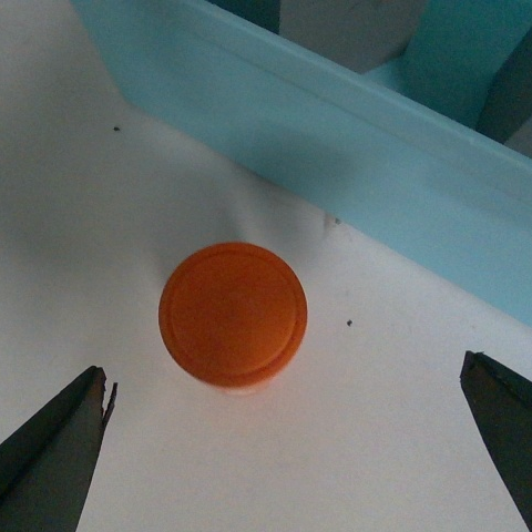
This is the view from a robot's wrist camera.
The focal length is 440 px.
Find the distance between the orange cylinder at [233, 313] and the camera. about 14.2cm
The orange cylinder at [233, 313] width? about 4.8cm
